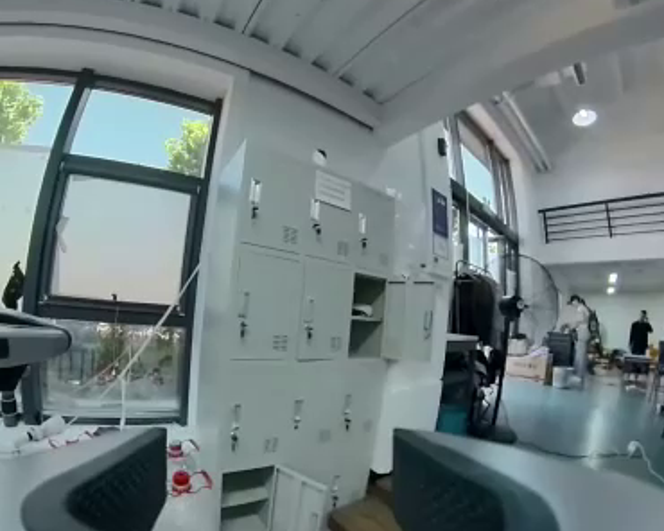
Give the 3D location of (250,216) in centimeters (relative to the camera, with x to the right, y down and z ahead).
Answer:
(-30.7, -19.4, 99.9)

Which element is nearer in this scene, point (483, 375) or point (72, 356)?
point (72, 356)

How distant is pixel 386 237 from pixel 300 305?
25.63 inches

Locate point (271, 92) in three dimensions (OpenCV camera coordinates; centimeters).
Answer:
(-35.6, -117.5, 165.0)

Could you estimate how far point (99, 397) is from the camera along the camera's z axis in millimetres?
1063

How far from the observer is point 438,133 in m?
2.956

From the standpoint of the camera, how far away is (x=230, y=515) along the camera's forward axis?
3.079ft

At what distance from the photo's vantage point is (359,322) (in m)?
1.552

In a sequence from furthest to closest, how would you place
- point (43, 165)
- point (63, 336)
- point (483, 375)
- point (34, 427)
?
point (483, 375) → point (43, 165) → point (34, 427) → point (63, 336)

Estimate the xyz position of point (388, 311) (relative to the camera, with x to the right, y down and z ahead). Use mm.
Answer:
(301, 237, 1428)

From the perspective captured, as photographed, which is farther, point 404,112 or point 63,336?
point 404,112

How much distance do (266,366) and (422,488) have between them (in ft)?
3.292

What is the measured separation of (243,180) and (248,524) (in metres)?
1.597

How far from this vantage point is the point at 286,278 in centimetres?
107.0

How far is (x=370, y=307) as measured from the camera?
1537 millimetres

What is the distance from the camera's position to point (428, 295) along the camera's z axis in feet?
4.454

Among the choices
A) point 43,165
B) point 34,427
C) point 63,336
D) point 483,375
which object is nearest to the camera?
point 63,336

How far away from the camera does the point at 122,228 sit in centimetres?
124.4

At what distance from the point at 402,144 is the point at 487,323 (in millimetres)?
1887

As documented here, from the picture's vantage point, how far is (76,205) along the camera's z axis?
1.085 meters

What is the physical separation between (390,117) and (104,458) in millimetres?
2453

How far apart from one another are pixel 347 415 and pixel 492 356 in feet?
8.082

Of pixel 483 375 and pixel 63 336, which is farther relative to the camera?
pixel 483 375
